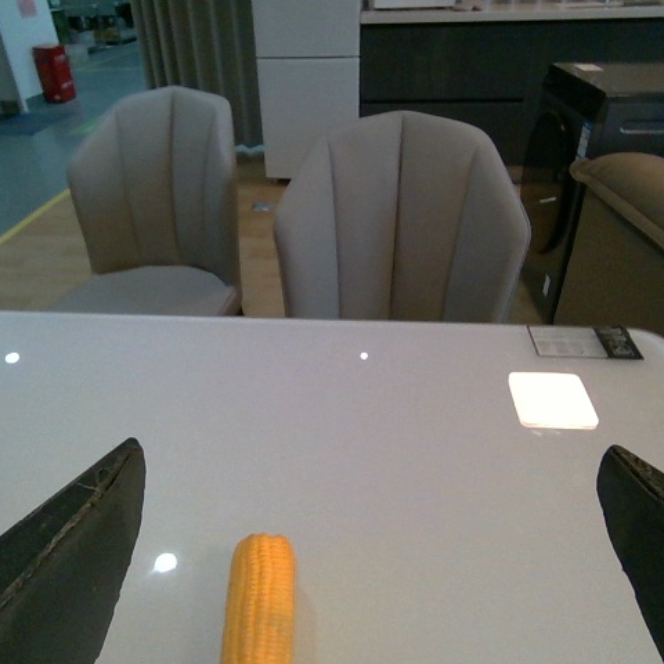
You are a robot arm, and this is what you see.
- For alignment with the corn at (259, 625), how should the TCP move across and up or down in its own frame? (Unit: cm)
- The gripper should go 5.3 cm to the left and 28.2 cm down.
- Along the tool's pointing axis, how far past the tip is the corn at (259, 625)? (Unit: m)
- About 0.146 m along the axis.
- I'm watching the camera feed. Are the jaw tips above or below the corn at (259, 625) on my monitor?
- In the picture, the jaw tips are above the corn at (259, 625).
